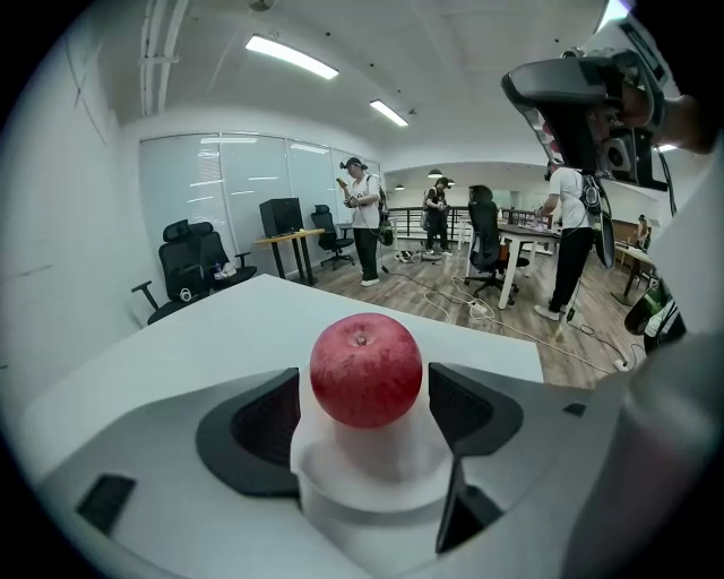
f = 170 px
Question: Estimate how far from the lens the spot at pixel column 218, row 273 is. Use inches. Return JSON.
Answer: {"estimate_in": 64.9}

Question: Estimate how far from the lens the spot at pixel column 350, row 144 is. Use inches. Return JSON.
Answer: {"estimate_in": 128.7}

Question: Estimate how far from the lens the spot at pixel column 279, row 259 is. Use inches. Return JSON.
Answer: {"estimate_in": 87.1}

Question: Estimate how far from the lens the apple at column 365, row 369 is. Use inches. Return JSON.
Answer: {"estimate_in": 3.3}

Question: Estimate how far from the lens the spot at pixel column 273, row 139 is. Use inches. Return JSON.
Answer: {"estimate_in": 78.7}

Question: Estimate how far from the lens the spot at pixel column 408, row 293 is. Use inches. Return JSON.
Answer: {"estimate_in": 75.9}

